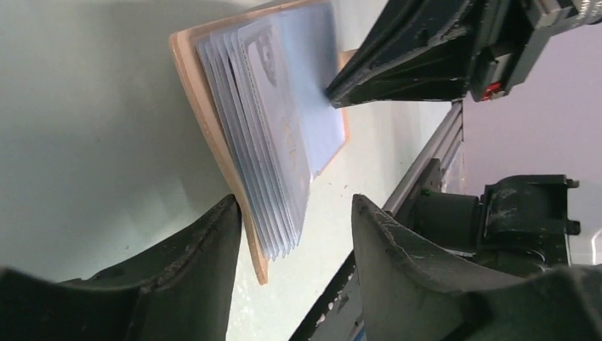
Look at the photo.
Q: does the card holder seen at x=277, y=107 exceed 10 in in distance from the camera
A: no
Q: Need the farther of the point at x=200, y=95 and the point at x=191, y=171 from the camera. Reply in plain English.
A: The farther one is the point at x=191, y=171.
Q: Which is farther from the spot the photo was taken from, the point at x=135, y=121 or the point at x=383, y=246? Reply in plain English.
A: It's the point at x=135, y=121.
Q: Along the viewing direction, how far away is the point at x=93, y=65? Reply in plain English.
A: I'd estimate 4.7 in.
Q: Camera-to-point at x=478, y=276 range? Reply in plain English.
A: Maybe 2.6 in.
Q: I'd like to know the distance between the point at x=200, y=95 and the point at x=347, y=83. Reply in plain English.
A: Somewhere around 4.5 in.
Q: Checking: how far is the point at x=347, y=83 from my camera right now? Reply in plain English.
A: 8.5 in or so.
